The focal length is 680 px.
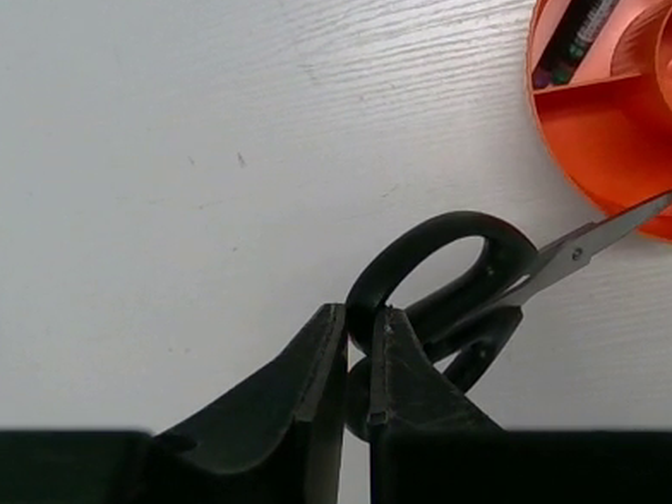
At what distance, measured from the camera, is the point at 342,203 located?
38.9 centimetres

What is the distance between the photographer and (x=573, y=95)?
296mm

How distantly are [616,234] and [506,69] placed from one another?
0.556 ft

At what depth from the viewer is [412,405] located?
89 millimetres

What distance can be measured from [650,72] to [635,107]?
5.0 centimetres

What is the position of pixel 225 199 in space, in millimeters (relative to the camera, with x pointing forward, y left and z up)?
(406, 65, 31)

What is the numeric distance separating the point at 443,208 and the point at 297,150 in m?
0.090

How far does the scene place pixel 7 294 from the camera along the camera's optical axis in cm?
45.7

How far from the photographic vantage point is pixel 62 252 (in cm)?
44.0

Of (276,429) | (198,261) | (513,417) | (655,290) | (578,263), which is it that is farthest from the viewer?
(198,261)

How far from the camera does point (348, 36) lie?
14.54 inches

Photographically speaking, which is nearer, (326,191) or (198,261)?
(326,191)

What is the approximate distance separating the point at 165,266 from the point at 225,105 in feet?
0.350

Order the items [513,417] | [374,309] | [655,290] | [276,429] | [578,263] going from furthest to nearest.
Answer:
1. [513,417]
2. [655,290]
3. [578,263]
4. [374,309]
5. [276,429]

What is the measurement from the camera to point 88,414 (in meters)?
0.461

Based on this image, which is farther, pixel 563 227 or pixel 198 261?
pixel 198 261

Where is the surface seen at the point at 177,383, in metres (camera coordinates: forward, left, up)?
(0.439, 0.101, -0.084)

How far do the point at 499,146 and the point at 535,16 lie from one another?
11.1cm

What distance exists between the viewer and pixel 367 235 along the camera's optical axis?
0.389m

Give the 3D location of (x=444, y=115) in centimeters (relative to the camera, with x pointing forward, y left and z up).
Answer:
(36.5, -6.0, 7.5)

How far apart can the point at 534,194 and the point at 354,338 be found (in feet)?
0.782

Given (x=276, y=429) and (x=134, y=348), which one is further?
(x=134, y=348)

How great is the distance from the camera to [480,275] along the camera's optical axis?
7.03 inches
